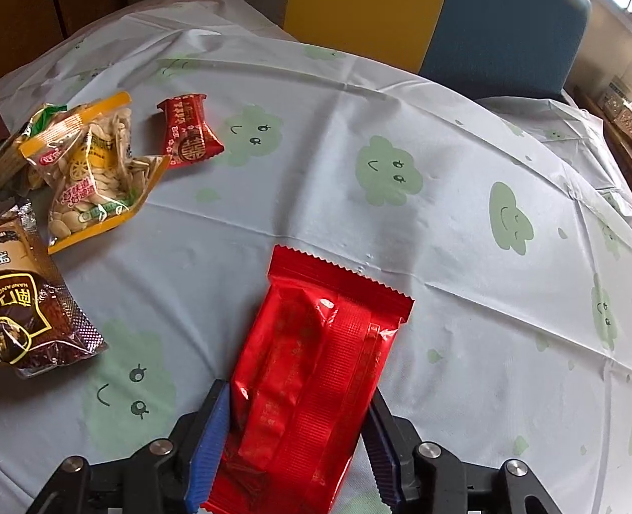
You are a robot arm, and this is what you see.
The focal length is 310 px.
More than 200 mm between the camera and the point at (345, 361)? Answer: No.
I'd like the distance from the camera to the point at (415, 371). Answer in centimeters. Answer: It's about 12.6 cm away.
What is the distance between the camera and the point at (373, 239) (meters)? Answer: The point at (373, 239) sits about 0.159 m away.
